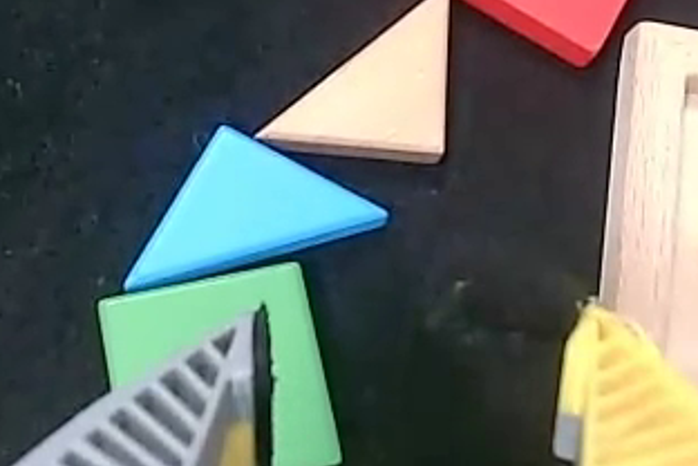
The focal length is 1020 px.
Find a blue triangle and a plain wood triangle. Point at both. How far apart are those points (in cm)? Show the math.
Blue triangle: pixel (249, 207), depth ≈ 17.8 cm
Plain wood triangle: pixel (379, 106), depth ≈ 18.6 cm
Offset across the image ≈ 3.0 cm
Depth offset = 18.6 - 17.8 = 0.8 cm
Distance = sqrt(offset across the image^2 + depth offset^2) = sqrt(3.0^2 + 0.8^2) = 3.1 cm
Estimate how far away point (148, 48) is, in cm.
19.0
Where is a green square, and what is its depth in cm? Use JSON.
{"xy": [151, 325], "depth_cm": 17.1}
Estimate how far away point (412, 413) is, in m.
0.18
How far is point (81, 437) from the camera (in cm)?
10.3
